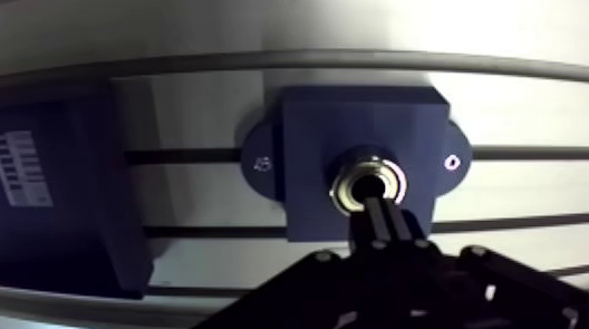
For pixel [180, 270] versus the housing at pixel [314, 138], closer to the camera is the housing at pixel [314, 138].
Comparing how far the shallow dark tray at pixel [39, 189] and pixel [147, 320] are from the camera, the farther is pixel [147, 320].
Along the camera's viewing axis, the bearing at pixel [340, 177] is 0.19 m out.
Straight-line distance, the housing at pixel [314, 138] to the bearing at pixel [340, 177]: 0.02 m.
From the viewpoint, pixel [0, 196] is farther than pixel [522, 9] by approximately 0.04 m.
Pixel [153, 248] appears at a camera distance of 0.25 m.
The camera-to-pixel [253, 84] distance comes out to 0.20 m.
